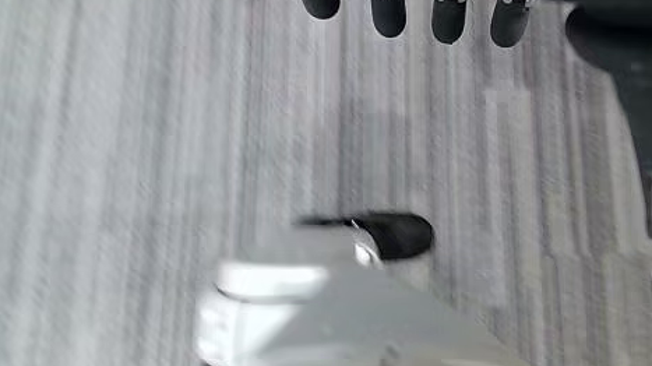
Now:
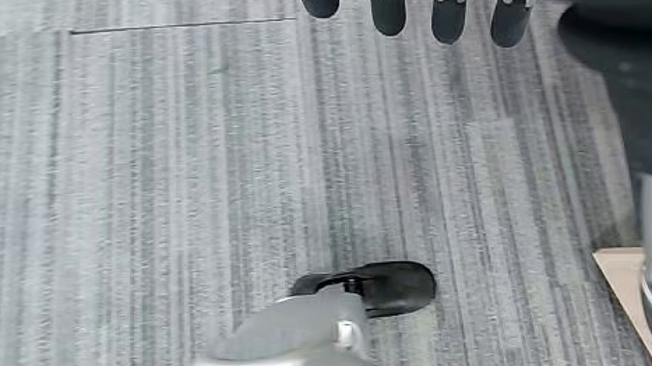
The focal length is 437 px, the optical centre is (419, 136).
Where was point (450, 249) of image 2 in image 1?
[451, 207]
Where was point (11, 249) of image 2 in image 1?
[20, 148]
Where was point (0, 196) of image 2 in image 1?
[13, 94]
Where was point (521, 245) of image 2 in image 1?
[519, 212]
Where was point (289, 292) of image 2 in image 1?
[292, 226]
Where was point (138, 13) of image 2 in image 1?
out of view
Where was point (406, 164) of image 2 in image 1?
[419, 119]
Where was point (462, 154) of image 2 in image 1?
[475, 117]
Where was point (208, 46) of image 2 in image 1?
out of view
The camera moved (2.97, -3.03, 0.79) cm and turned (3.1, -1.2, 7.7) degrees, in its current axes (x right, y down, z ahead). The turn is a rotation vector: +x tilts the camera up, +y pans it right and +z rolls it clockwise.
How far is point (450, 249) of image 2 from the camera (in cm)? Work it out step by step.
Match in image 1: (451, 207)
Lens distortion: small
Without the rotation = (451, 207) rotated by (-3.1, 1.2, -7.7) degrees = (472, 226)
Shift in y = 226 - 249 = -23 px
Pixels from centre = 226 - 136 = 90 px
Depth = (focal length * move down - pixels from centre * move ahead) / shift = (437 * (-3.03) - 90 * 0.79) / (-23) = (-1324.11 - 71.1) / (-23) = -1395.21 / (-23) = 60.7 cm
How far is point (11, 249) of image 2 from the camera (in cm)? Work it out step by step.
Match in image 1: (20, 148)
Lens distortion: small
Without the rotation = (20, 148) rotated by (-3.1, 1.2, -7.7) degrees = (41, 223)
Shift in x = 41 - 11 = 30 px
Pixels from centre = 41 - 419 = -378 px
Depth = (focal length * move right - pixels from centre * move ahead) / shift = (437 * 2.97 - (-378) * 0.79) / 30 = (1297.89 - (-298.62)) / 30 = 1596.51 / 30 = 53.2 cm
